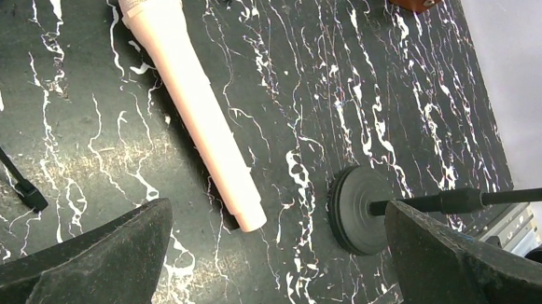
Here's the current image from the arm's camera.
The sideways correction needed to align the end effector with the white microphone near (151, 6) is 99 millimetres to the left.
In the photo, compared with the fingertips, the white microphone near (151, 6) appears higher.
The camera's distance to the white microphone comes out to 278 millimetres.
